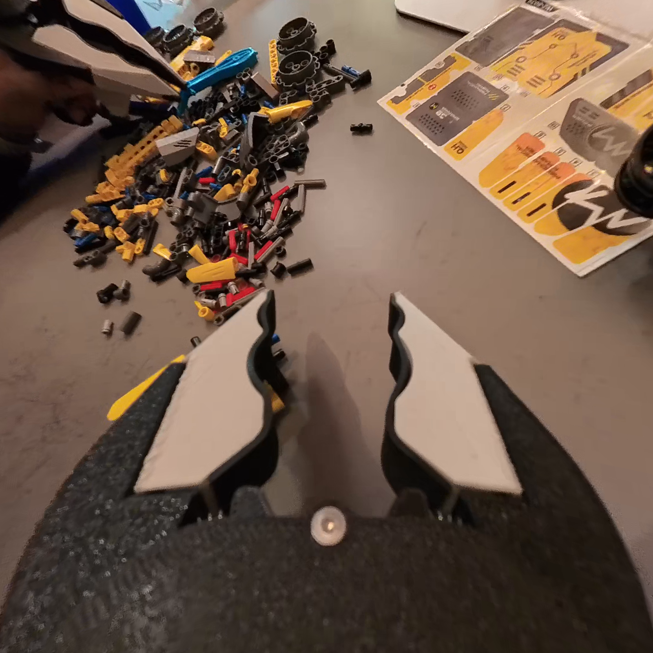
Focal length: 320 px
* **the surface at 204,130 vs the glossy sticker sheet at pixel 530,119 depth delta:** 93 millimeters
* **the surface at 332,420 range from camera:** 159 millimeters
* **the surface at 381,205 distance from lens:** 199 millimeters
* **the surface at 325,465 distance to camera:** 153 millimeters
